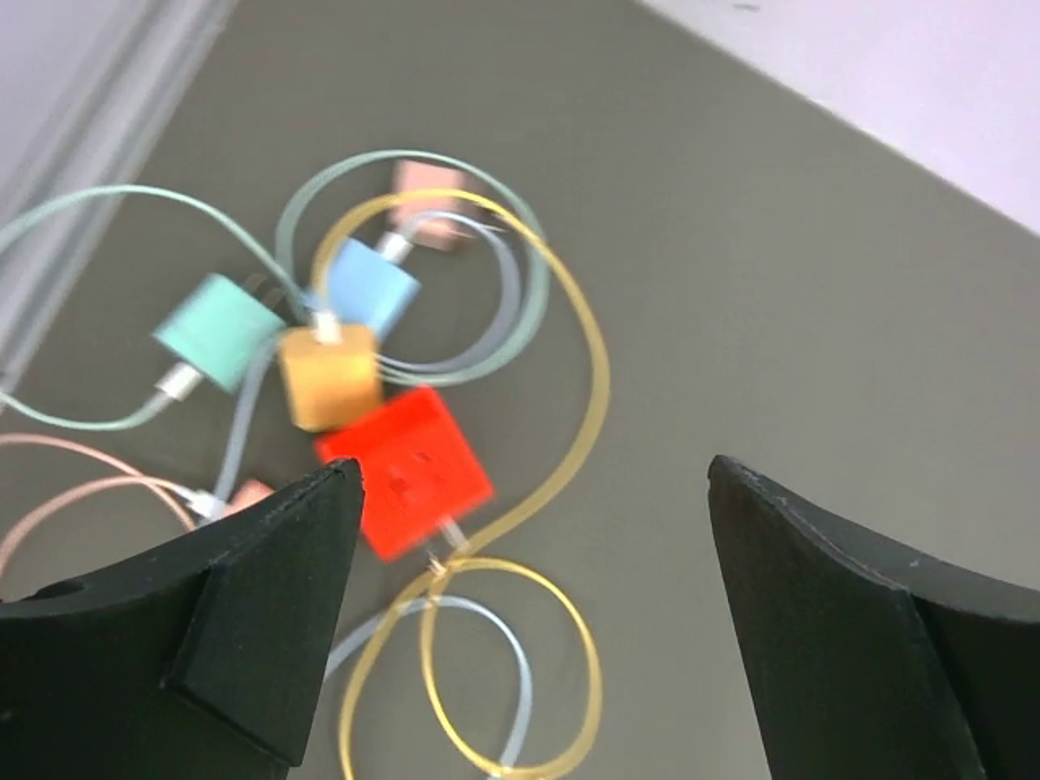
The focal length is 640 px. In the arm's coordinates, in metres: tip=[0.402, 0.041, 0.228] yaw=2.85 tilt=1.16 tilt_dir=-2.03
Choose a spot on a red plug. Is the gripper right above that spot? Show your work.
Red plug: at (424, 478)
Where the gripper would land: (422, 514)
Gap right in the image ≈ 0.000 m
Gap up in the image ≈ 0.016 m
Image right, in the arm's axes = (cos(yaw), sin(yaw)) = (cos(2.85), sin(2.85)) = (-0.958, 0.287)
Image up, in the arm's axes = (-sin(yaw), cos(yaw)) = (-0.287, -0.958)
Move = gap right * image right + gap up * image up = 0.000 * (-0.958, 0.287) + 0.016 * (-0.287, -0.958) = (-0.005, -0.015) m
New position = tip + move = (0.402, 0.041) + (-0.005, -0.015) = (0.397, 0.026) m
Distance to move = sqrt((-0.005)^2 + (-0.015)^2) = 0.016 m
Lined up (within 0.02 m)? 0.016 < 0.02, so yes
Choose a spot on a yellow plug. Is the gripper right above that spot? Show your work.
Yellow plug: at (330, 369)
Where the gripper would land: (422, 514)
Gap right in the image ≈ -0.045 m
Gap up in the image ≈ 0.067 m
Image right, in the arm's axes = (cos(yaw), sin(yaw)) = (cos(2.85), sin(2.85)) = (-0.958, 0.287)
Image up, in the arm's axes = (-sin(yaw), cos(yaw)) = (-0.287, -0.958)
Move = gap right * image right + gap up * image up = -0.045 * (-0.958, 0.287) + 0.067 * (-0.287, -0.958) = (0.024, -0.077) m
New position = tip + move = (0.402, 0.041) + (0.024, -0.077) = (0.426, -0.036) m
Distance to move = sqrt(0.024^2 + (-0.077)^2) = 0.081 m
Lined up (within 0.02 m)? 0.081 >= 0.02, so no
